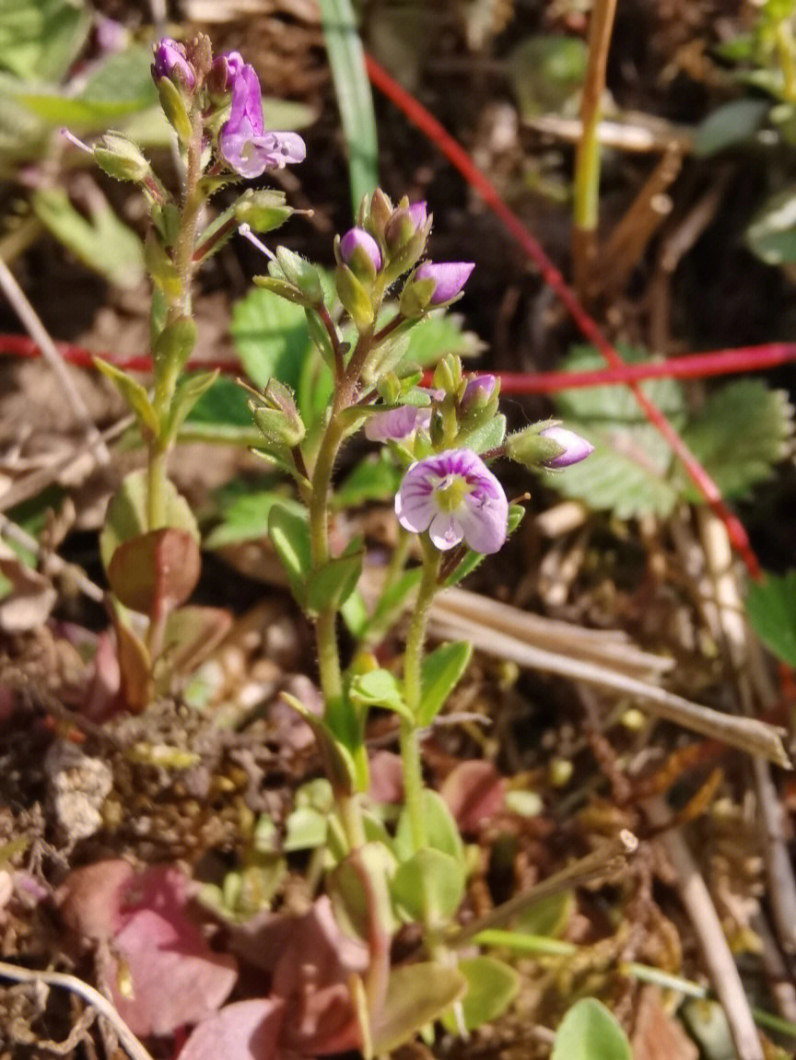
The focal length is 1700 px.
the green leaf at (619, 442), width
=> 1.4 centimetres
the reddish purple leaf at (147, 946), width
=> 0.7 centimetres
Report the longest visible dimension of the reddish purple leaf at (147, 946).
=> 1.3 centimetres
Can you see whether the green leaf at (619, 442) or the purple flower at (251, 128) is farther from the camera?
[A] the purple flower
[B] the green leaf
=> [B] the green leaf
